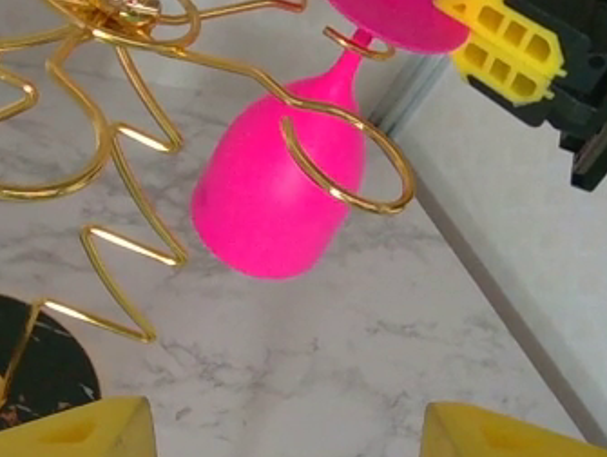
the bowl @ [272, 196] camera depth - 35.0cm
nearer to lens (point [100, 77] / point [597, 126]) - point [597, 126]
point [151, 164] depth value - 67.5cm
estimated depth of point [240, 185] - 35.4cm
point [591, 418] observed depth - 76.6cm
point [332, 55] camera depth - 86.5cm
distance between point [151, 164] and the bowl @ [272, 196] - 35.4cm
